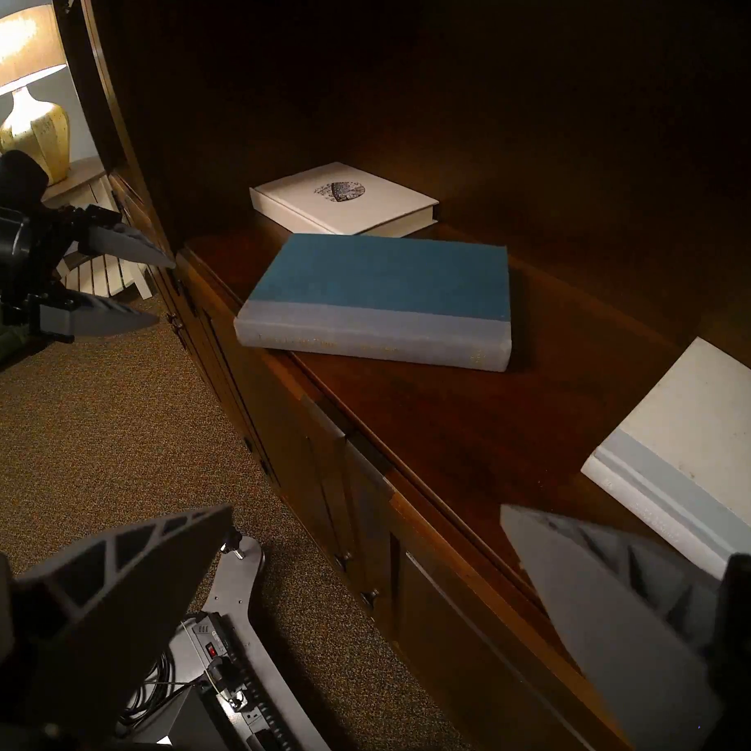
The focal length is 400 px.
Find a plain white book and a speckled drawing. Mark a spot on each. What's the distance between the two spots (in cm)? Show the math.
Plain white book: at (718, 459), depth ≈ 24.0 cm
Speckled drawing: at (338, 191), depth ≈ 53.6 cm
Offset in the image plane ≈ 43.6 cm
Depth offset = 53.6 - 24.0 = 29.6 cm
Total distance = √(offset in the image plane² + depth offset²) = √(43.6² + 29.6²) = 52.7 cm
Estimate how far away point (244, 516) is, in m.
1.089
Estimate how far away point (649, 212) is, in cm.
30.8
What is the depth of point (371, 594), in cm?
57.0
